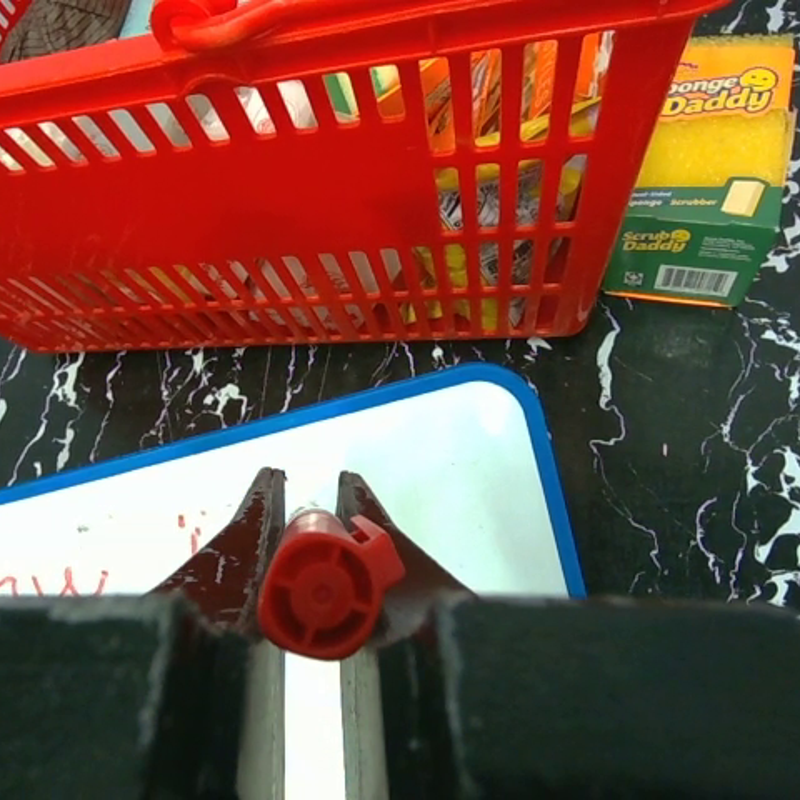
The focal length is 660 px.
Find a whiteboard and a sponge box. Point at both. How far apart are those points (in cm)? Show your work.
Whiteboard: pixel (449, 445), depth ≈ 21.4 cm
Sponge box: pixel (702, 224), depth ≈ 30.1 cm
Gap in the image plane ≈ 16.7 cm
Depth gap = 30.1 - 21.4 = 8.7 cm
Straight-line distance = sqrt(gap in the image plane^2 + depth gap^2) = sqrt(16.7^2 + 8.7^2) = 18.8 cm
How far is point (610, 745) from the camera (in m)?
0.030
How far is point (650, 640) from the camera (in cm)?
3.3
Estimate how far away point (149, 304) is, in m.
0.372
